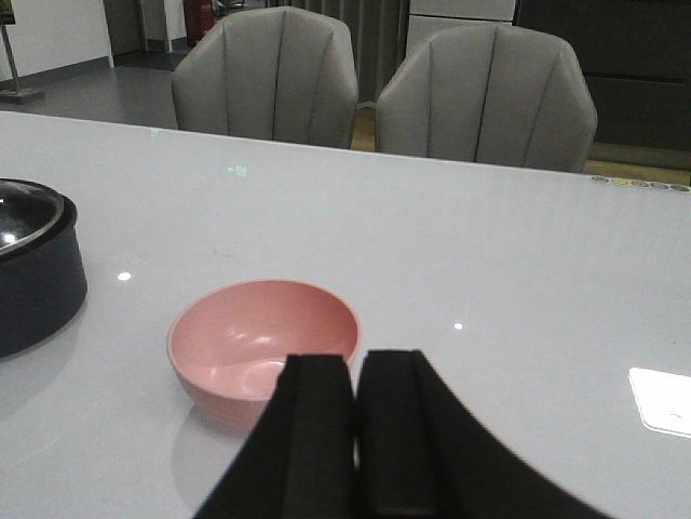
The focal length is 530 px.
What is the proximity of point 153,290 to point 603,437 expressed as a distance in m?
0.399

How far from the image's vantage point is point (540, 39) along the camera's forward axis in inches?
47.30

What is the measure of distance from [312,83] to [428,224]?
77.7cm

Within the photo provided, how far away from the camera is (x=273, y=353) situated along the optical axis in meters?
0.421

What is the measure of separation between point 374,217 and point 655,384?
1.169ft

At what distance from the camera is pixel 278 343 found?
1.399ft

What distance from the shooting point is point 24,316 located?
41.8 cm

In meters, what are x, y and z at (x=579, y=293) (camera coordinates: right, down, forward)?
(0.238, 0.047, 0.538)

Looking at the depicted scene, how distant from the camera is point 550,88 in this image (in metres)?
1.169

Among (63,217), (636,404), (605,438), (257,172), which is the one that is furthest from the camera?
(257,172)

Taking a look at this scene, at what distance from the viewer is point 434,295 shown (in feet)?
1.723

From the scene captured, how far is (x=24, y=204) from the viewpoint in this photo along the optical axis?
51.5 cm

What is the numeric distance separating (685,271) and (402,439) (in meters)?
0.618

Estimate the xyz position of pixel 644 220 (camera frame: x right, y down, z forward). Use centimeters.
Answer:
(39.0, -3.5, 69.4)

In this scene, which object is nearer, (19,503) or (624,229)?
(19,503)

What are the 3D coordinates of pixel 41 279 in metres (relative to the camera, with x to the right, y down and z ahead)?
(-0.234, 0.025, 0.416)

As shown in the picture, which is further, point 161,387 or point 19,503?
point 161,387

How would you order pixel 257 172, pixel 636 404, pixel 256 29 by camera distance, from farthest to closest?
pixel 256 29 > pixel 257 172 > pixel 636 404

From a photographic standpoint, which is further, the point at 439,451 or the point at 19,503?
the point at 19,503

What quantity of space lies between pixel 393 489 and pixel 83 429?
35.8cm

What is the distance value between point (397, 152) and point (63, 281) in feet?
2.993

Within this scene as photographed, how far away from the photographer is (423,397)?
0.093 m

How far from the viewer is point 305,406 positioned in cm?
9.1
